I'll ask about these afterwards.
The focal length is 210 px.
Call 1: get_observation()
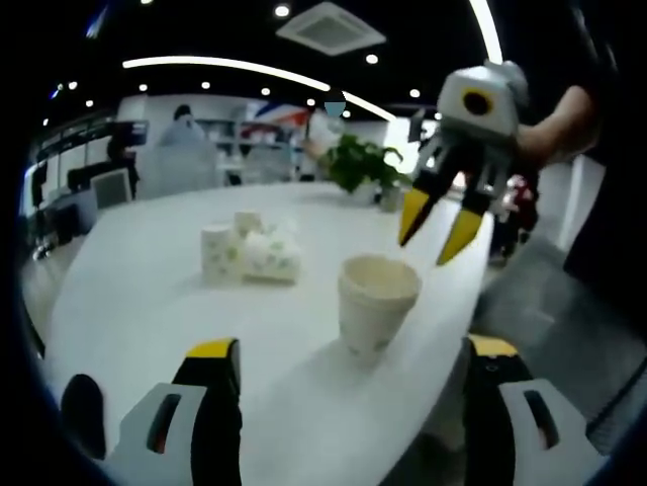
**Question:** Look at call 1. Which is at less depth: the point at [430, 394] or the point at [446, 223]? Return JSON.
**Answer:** {"value": "point at [430, 394]"}

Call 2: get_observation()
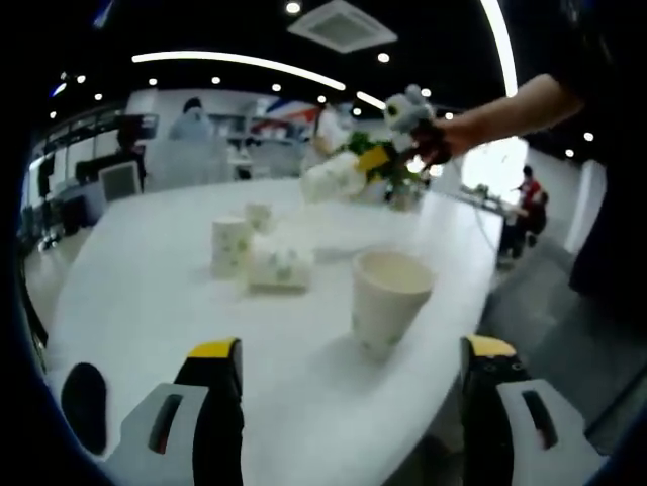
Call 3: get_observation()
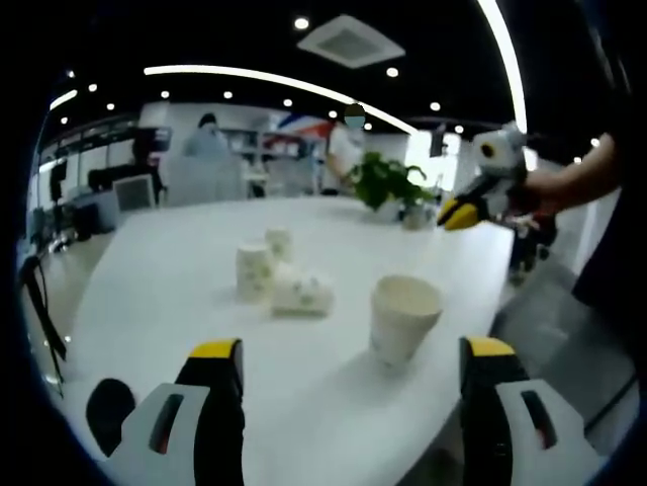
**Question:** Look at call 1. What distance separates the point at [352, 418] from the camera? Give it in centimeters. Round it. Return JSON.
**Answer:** {"value_cm": 14}

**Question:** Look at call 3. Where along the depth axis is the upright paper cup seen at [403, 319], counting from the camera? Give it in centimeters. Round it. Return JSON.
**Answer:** {"value_cm": 17}

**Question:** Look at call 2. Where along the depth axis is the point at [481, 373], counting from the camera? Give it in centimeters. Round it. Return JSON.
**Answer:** {"value_cm": 7}

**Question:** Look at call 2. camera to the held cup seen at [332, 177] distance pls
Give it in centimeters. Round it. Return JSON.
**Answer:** {"value_cm": 30}

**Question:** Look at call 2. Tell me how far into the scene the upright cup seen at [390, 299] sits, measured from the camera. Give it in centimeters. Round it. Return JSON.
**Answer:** {"value_cm": 16}

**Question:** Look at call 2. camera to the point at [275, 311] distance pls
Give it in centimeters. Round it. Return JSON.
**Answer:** {"value_cm": 24}

